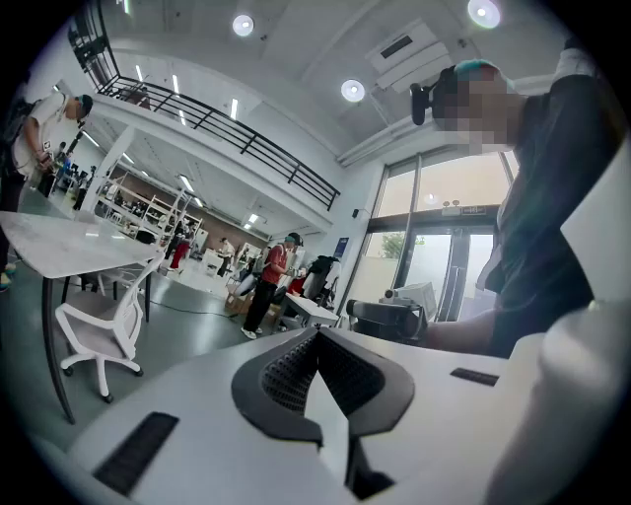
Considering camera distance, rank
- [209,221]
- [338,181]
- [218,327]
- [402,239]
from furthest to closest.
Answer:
1. [209,221]
2. [338,181]
3. [402,239]
4. [218,327]

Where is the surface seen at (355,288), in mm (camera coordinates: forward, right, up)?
(2859, 790, -705)

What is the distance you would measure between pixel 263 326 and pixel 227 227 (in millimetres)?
5405

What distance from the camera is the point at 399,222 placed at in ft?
8.18

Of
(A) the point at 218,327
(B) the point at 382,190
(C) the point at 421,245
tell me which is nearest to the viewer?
(A) the point at 218,327

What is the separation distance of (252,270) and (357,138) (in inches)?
176.04

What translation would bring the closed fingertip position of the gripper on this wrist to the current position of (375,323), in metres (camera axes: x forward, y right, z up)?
(0.088, 0.079, -0.049)

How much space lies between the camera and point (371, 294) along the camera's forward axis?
8.299ft

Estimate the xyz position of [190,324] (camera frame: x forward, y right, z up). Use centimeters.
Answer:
(138.4, -150.5, -87.0)

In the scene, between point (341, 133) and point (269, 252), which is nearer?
point (269, 252)

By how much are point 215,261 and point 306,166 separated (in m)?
5.02

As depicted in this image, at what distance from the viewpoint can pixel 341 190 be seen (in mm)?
4171

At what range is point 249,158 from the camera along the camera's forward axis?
290.2 cm

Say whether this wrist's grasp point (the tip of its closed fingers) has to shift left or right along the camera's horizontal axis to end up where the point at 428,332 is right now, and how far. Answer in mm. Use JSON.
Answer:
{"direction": "right", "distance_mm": 188}

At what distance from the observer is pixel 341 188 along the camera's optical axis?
13.869ft

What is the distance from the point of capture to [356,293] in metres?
2.79

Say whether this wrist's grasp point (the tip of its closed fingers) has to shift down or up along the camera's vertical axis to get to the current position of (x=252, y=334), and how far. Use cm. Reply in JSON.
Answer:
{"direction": "down", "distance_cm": 109.1}

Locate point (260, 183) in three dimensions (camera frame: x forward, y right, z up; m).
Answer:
(2.914, -1.169, 1.479)

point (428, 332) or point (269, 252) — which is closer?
point (428, 332)

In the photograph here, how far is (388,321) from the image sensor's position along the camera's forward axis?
19.5 cm

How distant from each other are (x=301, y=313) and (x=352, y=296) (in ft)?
4.71

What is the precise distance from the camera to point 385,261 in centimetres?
258.5

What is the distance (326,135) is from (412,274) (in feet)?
14.21

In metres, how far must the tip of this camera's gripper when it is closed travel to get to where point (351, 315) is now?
0.10

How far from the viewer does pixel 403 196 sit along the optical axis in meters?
2.79

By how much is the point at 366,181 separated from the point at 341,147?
5.423 ft

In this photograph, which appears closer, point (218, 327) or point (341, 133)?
point (218, 327)
